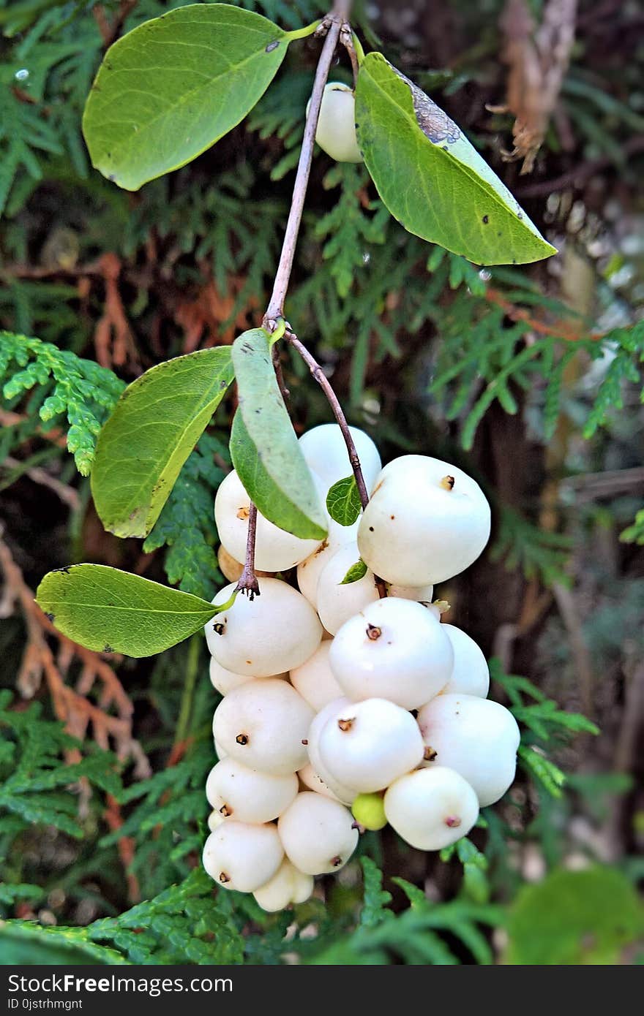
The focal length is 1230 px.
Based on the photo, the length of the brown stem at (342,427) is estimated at 3 centimeters.
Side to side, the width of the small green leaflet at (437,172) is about 1 centimeter.
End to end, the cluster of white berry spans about 4 centimeters.
